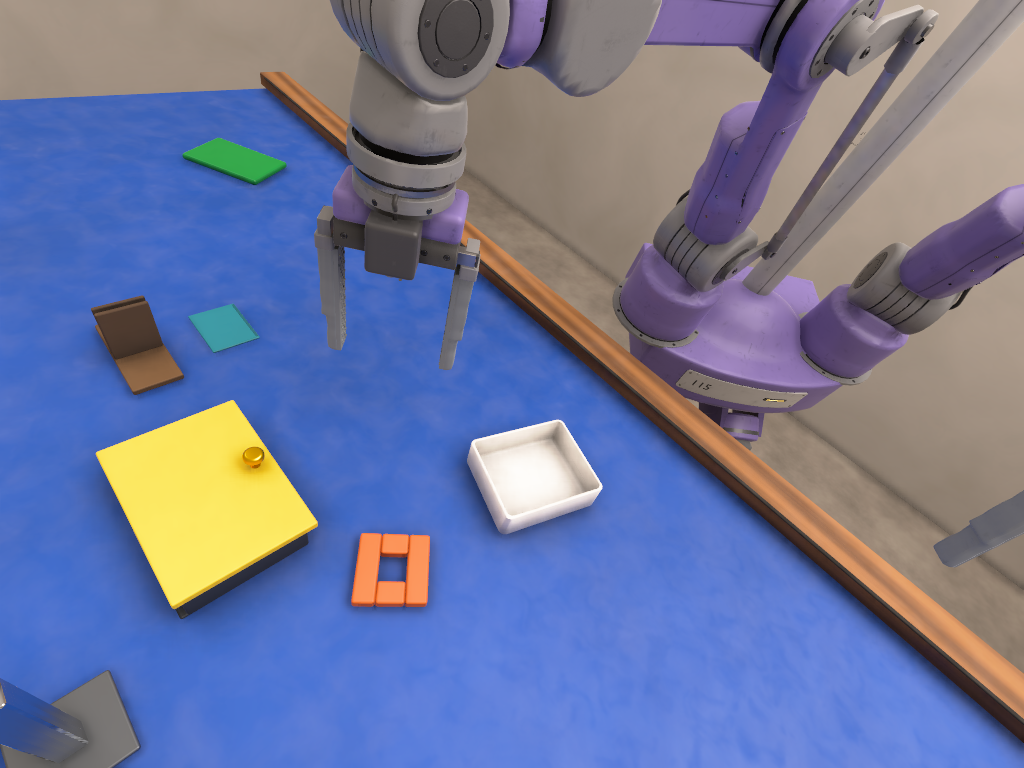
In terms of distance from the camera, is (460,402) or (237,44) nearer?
(460,402)

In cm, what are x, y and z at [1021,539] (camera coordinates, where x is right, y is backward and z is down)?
(161.7, -162.0, 49.4)

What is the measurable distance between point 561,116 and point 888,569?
214.9 centimetres

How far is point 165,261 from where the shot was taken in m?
0.75

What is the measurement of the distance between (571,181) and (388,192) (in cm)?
222.3

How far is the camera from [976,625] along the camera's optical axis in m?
1.54

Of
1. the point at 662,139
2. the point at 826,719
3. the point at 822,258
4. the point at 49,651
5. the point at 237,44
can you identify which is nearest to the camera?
the point at 49,651

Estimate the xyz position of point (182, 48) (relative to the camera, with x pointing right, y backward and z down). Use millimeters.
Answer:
(-1301, -2014, -1324)

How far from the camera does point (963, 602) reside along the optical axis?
5.193 feet

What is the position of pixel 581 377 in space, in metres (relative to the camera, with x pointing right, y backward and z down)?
(0.107, -0.784, -0.010)

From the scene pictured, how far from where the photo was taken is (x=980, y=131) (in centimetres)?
133.8

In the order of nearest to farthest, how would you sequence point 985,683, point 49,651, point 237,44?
1. point 49,651
2. point 985,683
3. point 237,44

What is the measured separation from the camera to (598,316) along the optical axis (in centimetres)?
216.9

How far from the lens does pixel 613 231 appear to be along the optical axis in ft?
7.46

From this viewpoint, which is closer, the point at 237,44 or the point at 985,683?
the point at 985,683

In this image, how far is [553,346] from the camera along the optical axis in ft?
2.69

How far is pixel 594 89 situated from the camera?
31.8 centimetres

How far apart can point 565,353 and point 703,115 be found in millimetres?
1476

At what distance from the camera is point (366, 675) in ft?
1.49

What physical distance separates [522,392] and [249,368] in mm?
362

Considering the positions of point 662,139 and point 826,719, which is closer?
point 826,719

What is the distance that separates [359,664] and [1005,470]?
2008 millimetres

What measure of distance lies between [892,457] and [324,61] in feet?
9.55
